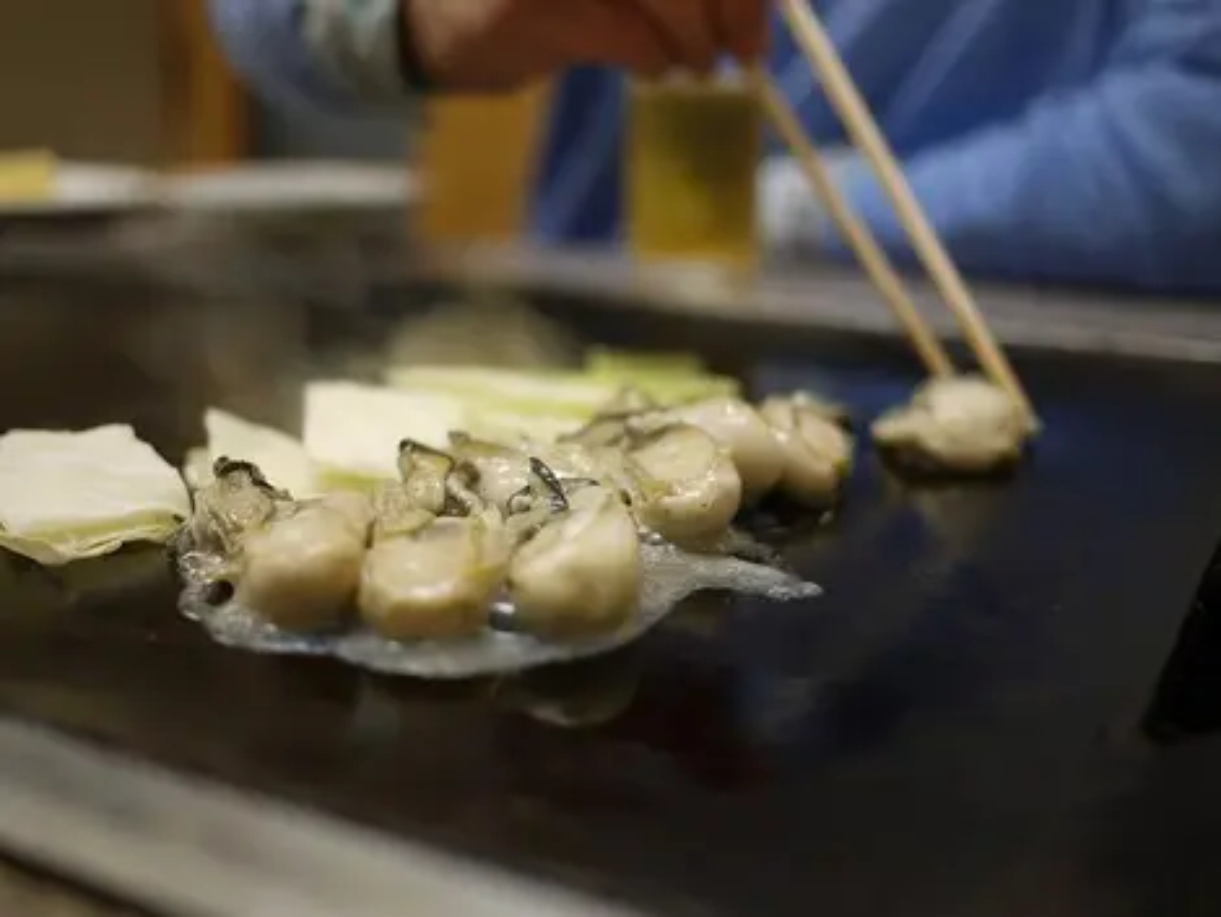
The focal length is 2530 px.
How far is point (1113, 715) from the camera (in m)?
0.668
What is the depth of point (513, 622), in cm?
69.1
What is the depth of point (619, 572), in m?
0.690
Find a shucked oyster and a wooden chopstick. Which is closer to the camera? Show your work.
Shucked oyster: at (281, 546), depth ≈ 68.8 cm
Wooden chopstick: at (850, 224), depth ≈ 101.2 cm
Compare the depths: 68.8 < 101.2
Closer: shucked oyster
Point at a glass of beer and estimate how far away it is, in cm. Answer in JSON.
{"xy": [694, 172], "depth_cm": 124.6}
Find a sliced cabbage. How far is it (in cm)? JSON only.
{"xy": [510, 388], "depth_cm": 91.2}
